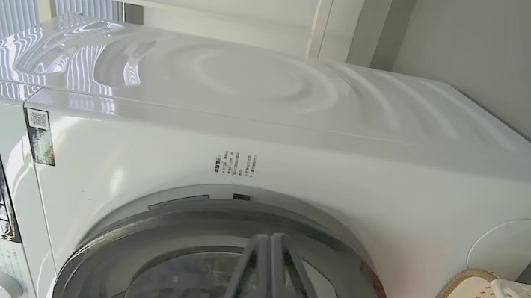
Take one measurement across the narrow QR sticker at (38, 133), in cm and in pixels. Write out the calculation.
Real size ≈ 6.4 cm
Edge pixels: (35, 109), (43, 164)
Size in pixels = √((43 − 35)² + (164 − 109)²) = 56 px
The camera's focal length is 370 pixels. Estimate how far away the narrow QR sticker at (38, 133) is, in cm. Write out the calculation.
Distance = focal length × real size ÷ size in pixels = 370 × 6.4 ÷ 56 = 42.3 cm
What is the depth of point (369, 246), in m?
0.491
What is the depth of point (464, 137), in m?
0.515
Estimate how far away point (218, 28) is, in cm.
120.2
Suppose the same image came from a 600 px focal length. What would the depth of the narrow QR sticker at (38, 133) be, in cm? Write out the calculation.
Distance = focal length × real size ÷ size in pixels = 600 × 6.4 ÷ 56 = 68.6 cm
